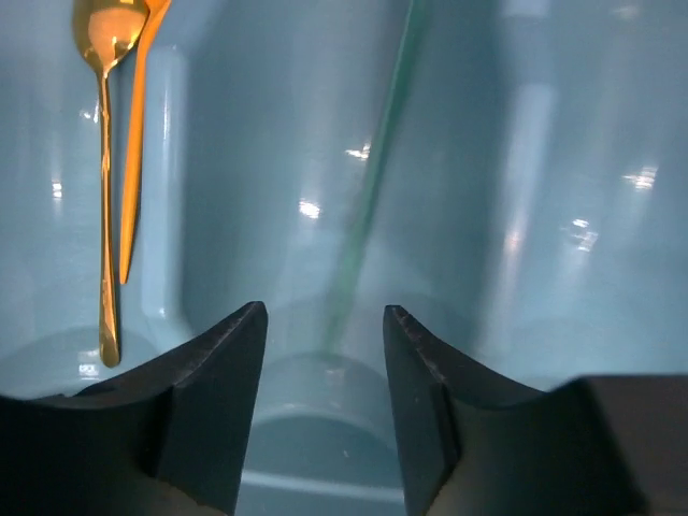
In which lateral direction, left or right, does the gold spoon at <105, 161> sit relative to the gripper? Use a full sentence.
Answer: In the photo, the gold spoon at <105, 161> is found to the left of the gripper.
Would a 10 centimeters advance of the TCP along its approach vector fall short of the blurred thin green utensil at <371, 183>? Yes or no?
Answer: no
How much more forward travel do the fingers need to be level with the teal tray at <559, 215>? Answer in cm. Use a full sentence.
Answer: To be level with the teal tray at <559, 215>, the gripper must still advance 5.8 centimeters.
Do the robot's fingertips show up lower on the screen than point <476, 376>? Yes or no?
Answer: No.
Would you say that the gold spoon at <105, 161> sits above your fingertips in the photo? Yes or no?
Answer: Yes.
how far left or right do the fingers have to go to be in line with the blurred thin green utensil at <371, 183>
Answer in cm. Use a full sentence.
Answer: In the left-right direction, the blurred thin green utensil at <371, 183> is displaced from the claw by 1.9 centimeters right.
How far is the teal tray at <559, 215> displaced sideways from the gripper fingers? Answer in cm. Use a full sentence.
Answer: Laterally, the teal tray at <559, 215> lies away from the gripper tips by 10.6 centimeters right.
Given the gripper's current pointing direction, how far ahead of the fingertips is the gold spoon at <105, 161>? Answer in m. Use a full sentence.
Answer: Along the gripper's pointing direction, the gold spoon at <105, 161> lies ahead of the fingertips by 0.078 meters.
